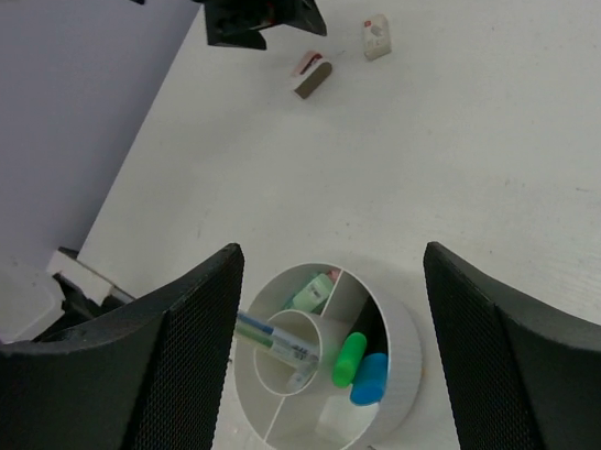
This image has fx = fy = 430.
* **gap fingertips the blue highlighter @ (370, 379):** 18.8 cm.
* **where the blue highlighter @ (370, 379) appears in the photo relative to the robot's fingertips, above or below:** Below.
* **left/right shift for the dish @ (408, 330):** Right: 6.0 cm.
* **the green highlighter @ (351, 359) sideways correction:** Right: 1.1 cm.
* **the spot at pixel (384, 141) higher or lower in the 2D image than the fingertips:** Higher.
